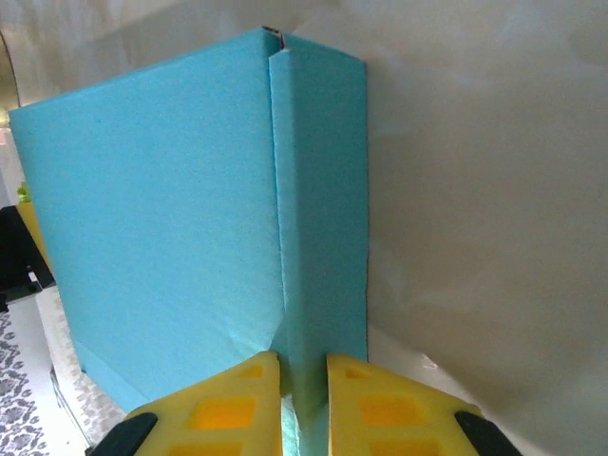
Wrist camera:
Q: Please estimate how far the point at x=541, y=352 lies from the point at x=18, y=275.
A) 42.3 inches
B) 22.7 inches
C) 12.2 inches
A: C)
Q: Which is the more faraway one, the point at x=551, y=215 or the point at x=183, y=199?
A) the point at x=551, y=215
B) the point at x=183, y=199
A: B)
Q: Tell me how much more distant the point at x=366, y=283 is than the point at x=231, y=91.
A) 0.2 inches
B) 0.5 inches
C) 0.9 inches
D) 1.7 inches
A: C)
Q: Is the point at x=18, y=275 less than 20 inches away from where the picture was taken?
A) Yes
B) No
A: A)
